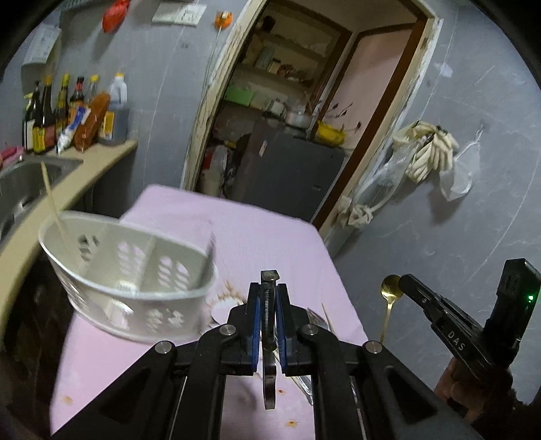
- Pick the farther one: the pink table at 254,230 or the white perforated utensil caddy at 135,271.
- the pink table
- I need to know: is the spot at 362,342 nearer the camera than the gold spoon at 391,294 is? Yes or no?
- no
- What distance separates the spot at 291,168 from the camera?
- 1191mm
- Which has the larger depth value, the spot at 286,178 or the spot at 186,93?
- the spot at 286,178
